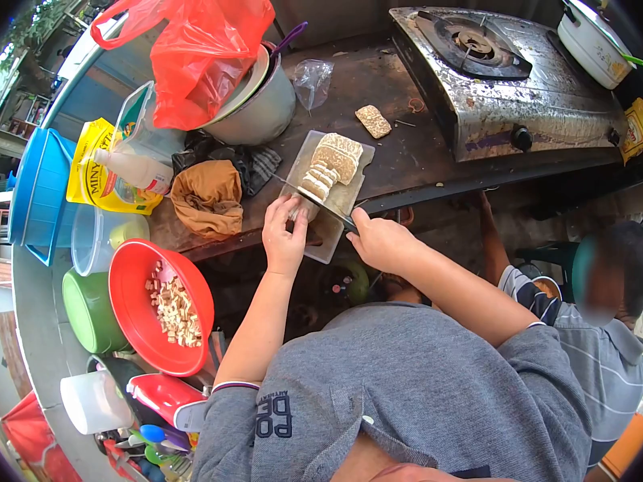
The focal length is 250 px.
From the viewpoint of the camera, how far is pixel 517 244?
44.73 inches

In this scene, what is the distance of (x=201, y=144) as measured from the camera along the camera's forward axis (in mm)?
467

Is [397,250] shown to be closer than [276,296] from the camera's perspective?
Yes

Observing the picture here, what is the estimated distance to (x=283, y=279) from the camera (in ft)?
1.25

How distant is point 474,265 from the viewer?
113.3cm

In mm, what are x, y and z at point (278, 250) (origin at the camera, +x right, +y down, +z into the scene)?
(-67, 15, 383)

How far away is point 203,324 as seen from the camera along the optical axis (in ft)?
1.35

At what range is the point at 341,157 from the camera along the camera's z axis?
1.385ft

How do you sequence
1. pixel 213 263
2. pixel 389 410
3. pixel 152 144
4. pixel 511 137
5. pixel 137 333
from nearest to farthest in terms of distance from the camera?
1. pixel 389 410
2. pixel 511 137
3. pixel 152 144
4. pixel 137 333
5. pixel 213 263

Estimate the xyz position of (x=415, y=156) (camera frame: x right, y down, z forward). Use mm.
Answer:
(177, -160, 423)

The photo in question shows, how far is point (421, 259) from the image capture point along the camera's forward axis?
0.970 feet

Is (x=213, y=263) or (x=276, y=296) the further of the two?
(x=213, y=263)

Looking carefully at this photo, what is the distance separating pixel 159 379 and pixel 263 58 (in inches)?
28.63

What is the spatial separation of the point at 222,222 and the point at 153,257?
263mm

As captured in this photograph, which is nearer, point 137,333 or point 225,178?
point 225,178

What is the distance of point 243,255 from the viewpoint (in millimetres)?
1167

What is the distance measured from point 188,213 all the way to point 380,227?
361mm

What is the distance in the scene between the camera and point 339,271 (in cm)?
107.5

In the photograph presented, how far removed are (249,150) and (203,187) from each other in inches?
5.40

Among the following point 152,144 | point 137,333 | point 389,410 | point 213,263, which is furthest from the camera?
point 213,263

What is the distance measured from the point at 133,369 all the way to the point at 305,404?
0.67m

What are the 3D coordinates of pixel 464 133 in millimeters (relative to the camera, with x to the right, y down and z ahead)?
(229, -173, 321)

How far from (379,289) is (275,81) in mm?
1058
